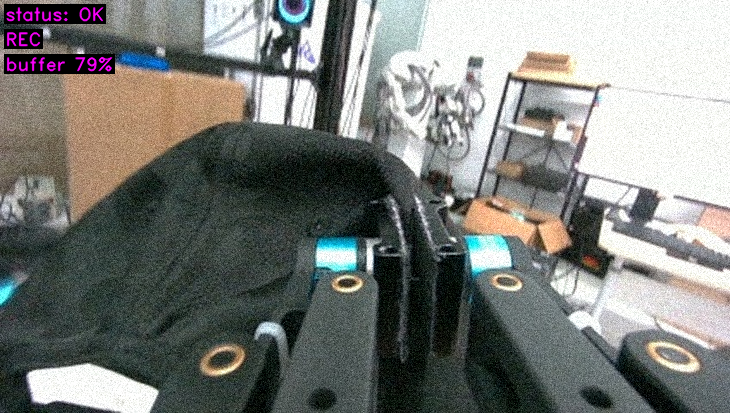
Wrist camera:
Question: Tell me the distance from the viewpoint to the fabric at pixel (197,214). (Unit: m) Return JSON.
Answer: {"value_m": 0.18}

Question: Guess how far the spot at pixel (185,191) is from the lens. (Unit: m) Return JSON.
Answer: {"value_m": 0.18}

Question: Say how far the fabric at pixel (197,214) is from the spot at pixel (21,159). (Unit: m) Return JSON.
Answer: {"value_m": 2.39}

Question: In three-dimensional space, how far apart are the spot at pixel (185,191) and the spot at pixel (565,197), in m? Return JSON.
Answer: {"value_m": 3.14}

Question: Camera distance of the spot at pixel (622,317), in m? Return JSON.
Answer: {"value_m": 2.09}

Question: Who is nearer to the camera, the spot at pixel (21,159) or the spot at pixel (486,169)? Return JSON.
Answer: {"value": "spot at pixel (21,159)"}

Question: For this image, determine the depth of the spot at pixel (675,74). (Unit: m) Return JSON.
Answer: {"value_m": 2.36}

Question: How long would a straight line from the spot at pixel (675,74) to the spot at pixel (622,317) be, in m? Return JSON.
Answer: {"value_m": 1.58}

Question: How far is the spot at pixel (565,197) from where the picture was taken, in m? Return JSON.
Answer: {"value_m": 2.86}

